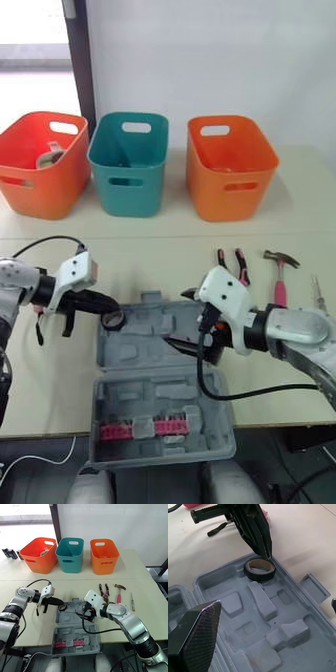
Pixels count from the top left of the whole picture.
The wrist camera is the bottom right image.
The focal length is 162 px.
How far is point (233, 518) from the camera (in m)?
0.20
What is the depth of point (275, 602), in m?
0.21
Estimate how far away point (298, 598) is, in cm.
21.0
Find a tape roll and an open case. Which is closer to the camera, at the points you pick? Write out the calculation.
Tape roll: pixel (259, 568), depth ≈ 24.2 cm
Open case: pixel (304, 666), depth ≈ 17.3 cm
Comparison: 17.3 < 24.2
Closer: open case
